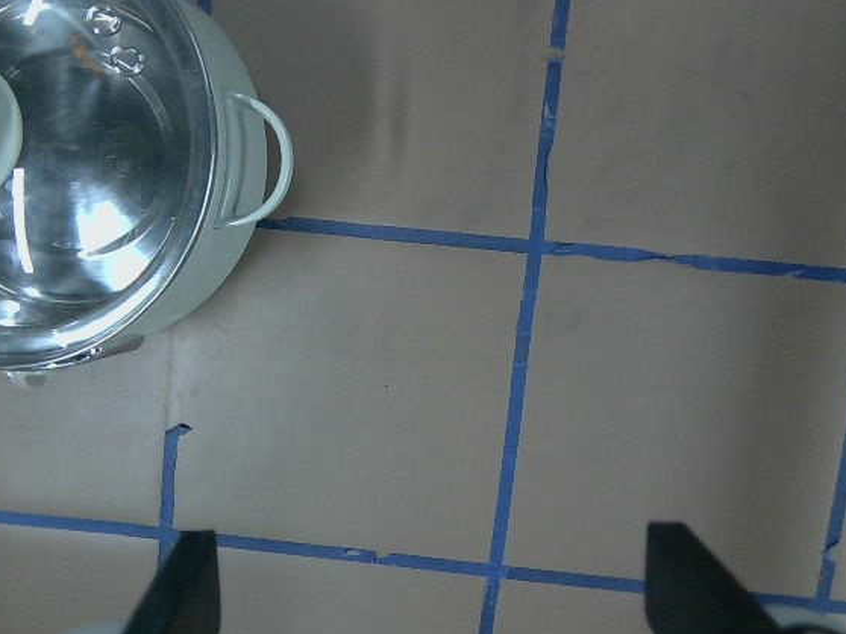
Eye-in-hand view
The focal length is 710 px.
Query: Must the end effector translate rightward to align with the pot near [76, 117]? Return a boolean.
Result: False
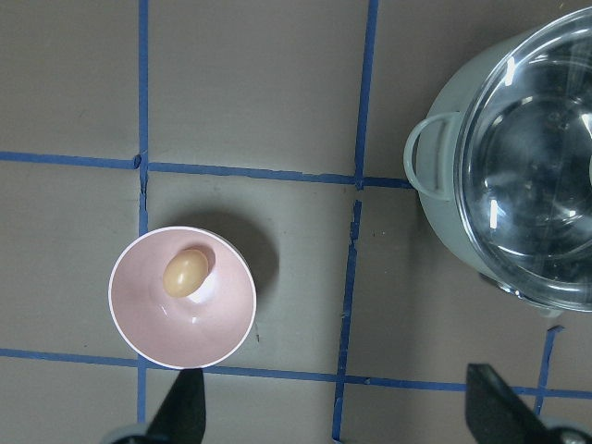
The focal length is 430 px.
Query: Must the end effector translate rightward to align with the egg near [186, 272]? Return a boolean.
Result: False
